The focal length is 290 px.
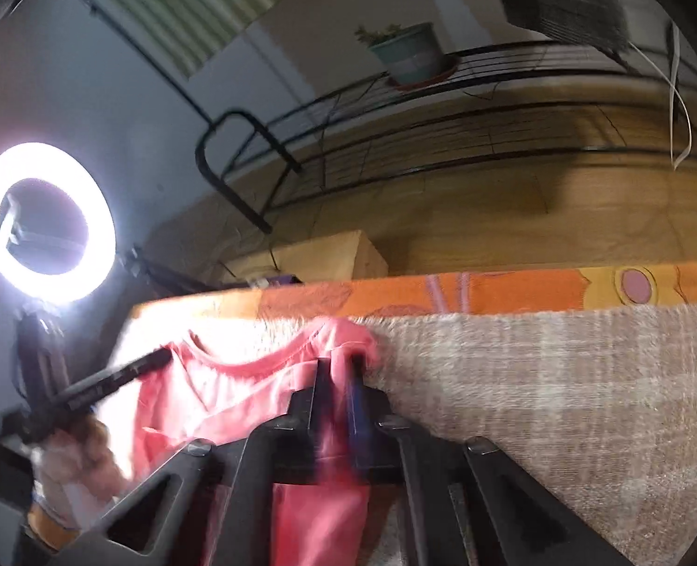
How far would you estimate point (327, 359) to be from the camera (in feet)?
0.392

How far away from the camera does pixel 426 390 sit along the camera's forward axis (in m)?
0.098

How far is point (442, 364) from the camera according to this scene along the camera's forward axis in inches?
3.92

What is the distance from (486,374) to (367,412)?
0.044m

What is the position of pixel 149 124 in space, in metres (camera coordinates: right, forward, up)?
(-1.062, 1.097, 0.878)

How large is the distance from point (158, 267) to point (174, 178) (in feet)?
4.749

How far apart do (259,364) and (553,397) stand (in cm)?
14.4

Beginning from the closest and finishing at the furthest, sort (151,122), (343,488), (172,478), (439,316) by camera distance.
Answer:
(172,478), (343,488), (439,316), (151,122)

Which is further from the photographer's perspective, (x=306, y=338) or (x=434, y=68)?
(x=434, y=68)

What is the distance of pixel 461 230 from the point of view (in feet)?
1.744

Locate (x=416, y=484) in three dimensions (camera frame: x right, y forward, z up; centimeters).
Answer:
(1.6, 5.3, -4.6)

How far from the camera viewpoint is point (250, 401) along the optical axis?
5.43 inches

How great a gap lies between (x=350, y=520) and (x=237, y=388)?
10.9 centimetres

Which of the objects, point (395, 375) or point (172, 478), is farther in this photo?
point (395, 375)

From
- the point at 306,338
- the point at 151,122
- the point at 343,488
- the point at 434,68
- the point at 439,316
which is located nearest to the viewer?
the point at 343,488

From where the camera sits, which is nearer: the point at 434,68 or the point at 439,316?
the point at 439,316

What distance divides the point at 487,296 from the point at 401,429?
0.203 feet

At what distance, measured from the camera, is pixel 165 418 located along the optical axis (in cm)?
17.8

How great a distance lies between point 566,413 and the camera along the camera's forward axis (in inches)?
2.60

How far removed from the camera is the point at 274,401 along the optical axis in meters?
0.130

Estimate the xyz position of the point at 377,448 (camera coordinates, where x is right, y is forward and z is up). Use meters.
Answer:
(0.008, 0.070, -0.046)

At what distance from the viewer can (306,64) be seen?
78.3 centimetres

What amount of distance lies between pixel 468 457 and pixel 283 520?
0.079m
